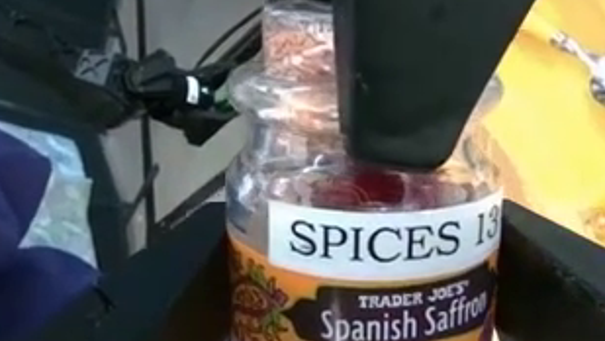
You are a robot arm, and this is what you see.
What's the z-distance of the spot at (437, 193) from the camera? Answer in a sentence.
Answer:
From where the picture was taken, the spot at (437, 193) is about 81mm away.
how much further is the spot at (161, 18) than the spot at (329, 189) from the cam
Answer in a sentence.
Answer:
Taking the spot at (329, 189) as the reference, the spot at (161, 18) is farther away by 2829mm.
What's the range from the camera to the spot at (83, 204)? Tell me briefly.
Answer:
The scene depth at the spot at (83, 204) is 2573mm.
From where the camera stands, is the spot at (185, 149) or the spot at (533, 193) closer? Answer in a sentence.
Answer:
Depth-wise, of the spot at (185, 149) and the spot at (533, 193), the nearer is the spot at (533, 193).
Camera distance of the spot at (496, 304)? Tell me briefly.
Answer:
The depth of the spot at (496, 304) is 103mm.
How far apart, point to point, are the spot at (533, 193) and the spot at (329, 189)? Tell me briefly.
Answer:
The spot at (533, 193) and the spot at (329, 189) are 399mm apart.
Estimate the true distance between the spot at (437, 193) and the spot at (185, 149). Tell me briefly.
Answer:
The spot at (437, 193) and the spot at (185, 149) are 2449mm apart.
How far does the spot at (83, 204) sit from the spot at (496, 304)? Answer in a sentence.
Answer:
The distance separating the spot at (496, 304) and the spot at (83, 204) is roughly 2634mm.
